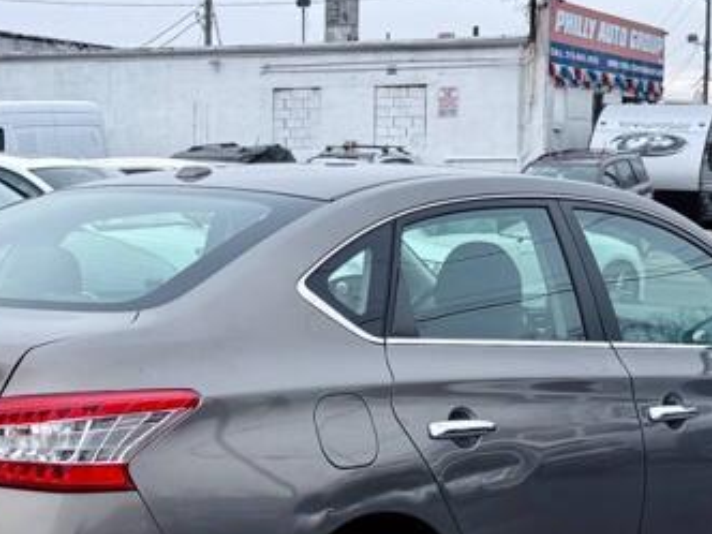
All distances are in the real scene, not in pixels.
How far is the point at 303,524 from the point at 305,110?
29.8 metres

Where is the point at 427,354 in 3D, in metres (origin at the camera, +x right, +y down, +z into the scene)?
(0.19, 0.23, 4.24)

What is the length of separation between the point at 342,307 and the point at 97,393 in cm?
83

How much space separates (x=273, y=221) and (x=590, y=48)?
29.7 m

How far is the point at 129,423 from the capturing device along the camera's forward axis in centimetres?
351

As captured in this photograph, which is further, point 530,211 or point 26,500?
point 530,211

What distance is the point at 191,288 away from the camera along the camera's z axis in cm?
392

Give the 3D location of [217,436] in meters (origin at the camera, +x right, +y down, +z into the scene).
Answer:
(-0.31, 0.38, 3.62)

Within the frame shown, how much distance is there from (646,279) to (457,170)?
71 cm

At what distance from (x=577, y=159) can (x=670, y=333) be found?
21830 mm

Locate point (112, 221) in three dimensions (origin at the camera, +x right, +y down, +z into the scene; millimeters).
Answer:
(-678, -126, 4523)

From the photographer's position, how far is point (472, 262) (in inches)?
180

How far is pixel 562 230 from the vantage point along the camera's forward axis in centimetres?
493

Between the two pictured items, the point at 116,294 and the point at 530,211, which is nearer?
the point at 116,294

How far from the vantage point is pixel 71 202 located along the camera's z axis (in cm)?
482

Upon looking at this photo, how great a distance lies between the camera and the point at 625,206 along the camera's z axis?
5.25 meters

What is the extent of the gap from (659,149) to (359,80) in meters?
6.09

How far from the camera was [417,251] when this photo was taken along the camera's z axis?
4.43m

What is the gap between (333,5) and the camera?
41.2m

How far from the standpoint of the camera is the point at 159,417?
3548 millimetres

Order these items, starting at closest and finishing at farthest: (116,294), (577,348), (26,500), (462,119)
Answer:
(26,500)
(116,294)
(577,348)
(462,119)

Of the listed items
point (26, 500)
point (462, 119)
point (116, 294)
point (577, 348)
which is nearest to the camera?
point (26, 500)
